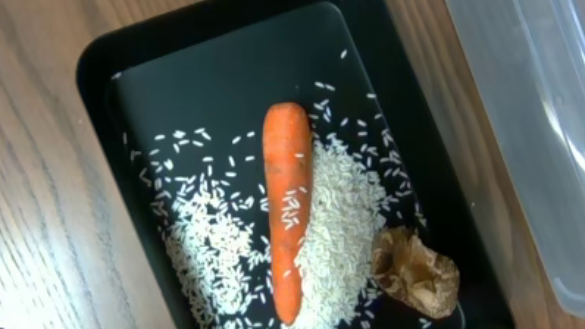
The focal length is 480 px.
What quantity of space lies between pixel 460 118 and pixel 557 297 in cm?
14.4

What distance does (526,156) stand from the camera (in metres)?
0.329

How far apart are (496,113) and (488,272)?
110 millimetres

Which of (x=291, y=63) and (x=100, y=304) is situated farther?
(x=291, y=63)

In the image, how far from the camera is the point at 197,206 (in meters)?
0.299

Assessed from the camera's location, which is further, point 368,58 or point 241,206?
point 368,58

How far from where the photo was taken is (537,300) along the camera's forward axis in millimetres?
350

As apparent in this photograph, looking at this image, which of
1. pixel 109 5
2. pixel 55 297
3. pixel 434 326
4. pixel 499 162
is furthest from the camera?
pixel 499 162

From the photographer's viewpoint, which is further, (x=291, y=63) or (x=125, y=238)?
(x=291, y=63)

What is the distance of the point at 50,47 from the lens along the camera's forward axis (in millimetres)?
290

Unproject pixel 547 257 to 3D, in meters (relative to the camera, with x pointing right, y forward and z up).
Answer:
(0.176, 0.347, -0.065)

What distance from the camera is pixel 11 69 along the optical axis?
28.3 cm

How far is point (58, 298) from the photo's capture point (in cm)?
27.8

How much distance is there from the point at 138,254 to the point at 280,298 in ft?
0.305

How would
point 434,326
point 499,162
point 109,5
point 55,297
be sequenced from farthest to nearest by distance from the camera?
point 499,162 > point 434,326 > point 109,5 > point 55,297

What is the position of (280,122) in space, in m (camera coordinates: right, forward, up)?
(-0.009, 0.293, 0.025)

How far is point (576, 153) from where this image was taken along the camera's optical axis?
282 millimetres

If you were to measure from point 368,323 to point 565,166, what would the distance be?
0.500ft

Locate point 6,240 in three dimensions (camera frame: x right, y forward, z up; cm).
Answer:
(-17.5, 27.4, -4.6)

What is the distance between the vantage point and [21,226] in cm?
27.7

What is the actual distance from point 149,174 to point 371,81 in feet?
0.525

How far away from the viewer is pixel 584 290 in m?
0.321

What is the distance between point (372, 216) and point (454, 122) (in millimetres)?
91
